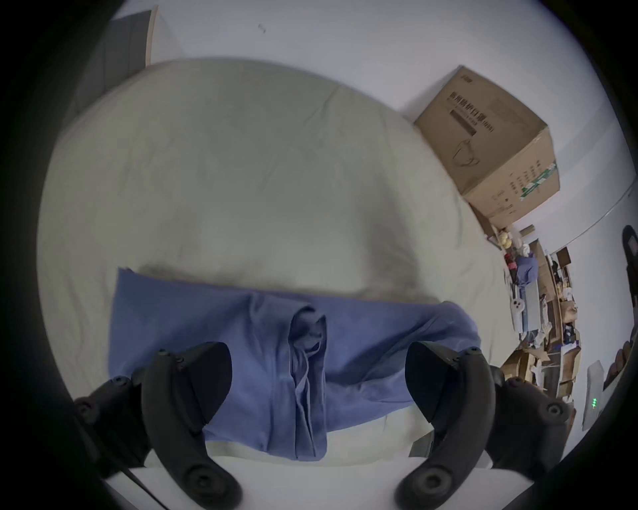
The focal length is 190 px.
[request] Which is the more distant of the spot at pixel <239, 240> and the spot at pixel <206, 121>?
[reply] The spot at pixel <206, 121>
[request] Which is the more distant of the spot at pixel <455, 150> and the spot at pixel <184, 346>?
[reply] The spot at pixel <455, 150>
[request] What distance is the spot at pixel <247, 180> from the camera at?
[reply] 0.221 m
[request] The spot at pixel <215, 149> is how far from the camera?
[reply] 0.220 m
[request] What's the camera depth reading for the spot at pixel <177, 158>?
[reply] 0.192 m
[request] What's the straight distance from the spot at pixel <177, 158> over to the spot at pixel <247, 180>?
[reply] 0.115 m
